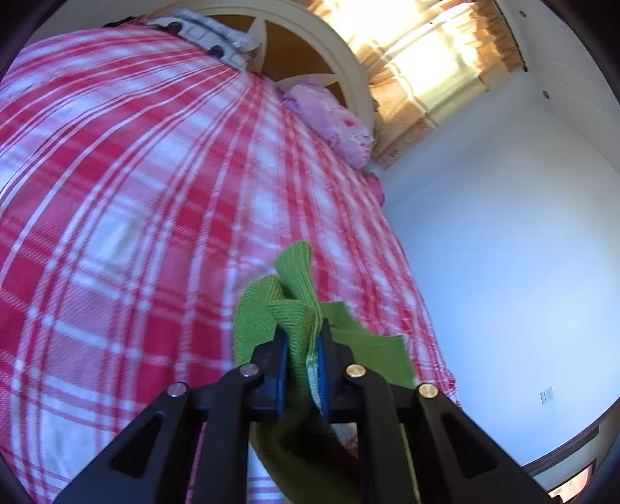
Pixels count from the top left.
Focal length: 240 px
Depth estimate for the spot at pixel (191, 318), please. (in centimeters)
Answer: 17.3 centimeters
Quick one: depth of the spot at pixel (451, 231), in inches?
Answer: 62.1 inches
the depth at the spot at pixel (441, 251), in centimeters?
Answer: 159.8 centimeters
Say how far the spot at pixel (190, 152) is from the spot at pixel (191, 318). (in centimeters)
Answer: 22.8 centimeters
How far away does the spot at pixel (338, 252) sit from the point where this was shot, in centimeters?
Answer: 44.0 centimeters
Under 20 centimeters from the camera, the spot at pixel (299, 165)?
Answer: No
